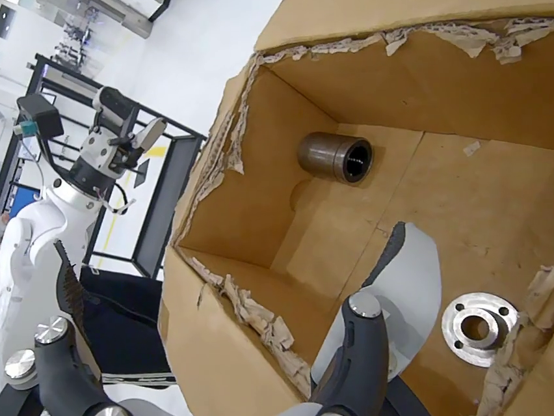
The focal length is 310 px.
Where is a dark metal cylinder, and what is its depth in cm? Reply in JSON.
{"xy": [335, 158], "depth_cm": 35.1}
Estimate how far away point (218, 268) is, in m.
0.36
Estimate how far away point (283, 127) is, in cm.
38.1
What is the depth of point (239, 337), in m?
0.24
